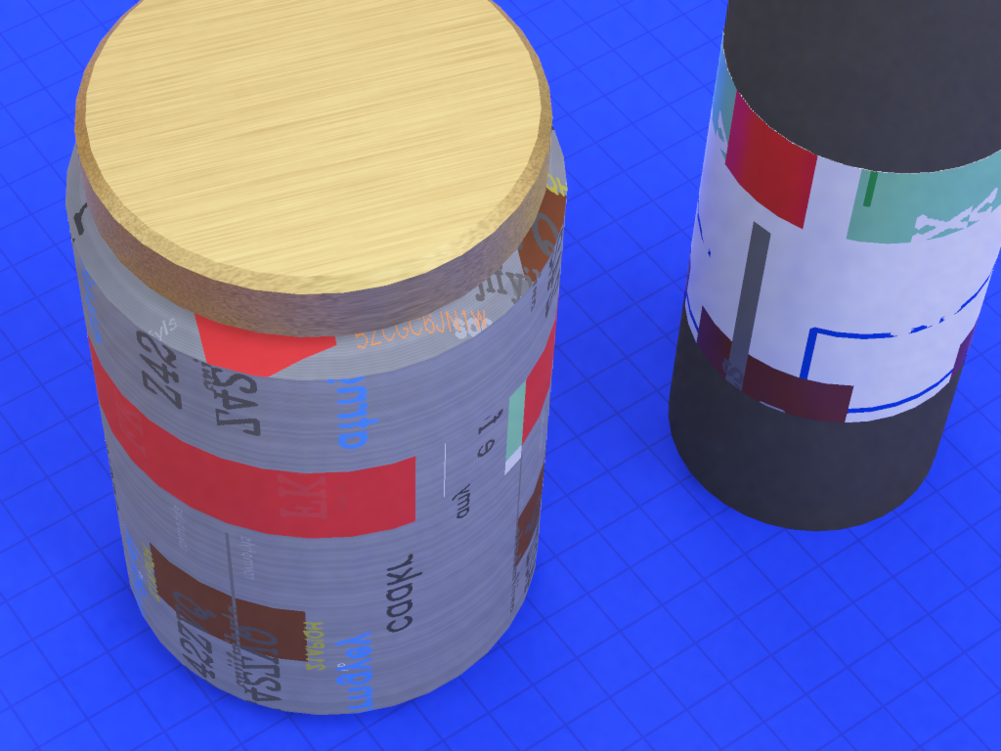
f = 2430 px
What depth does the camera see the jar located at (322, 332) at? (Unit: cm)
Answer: 38.9 centimeters, roughly.
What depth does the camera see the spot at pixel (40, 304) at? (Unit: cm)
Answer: 54.9 centimeters, roughly.
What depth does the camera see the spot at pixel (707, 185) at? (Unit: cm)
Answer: 46.9 centimeters, roughly.
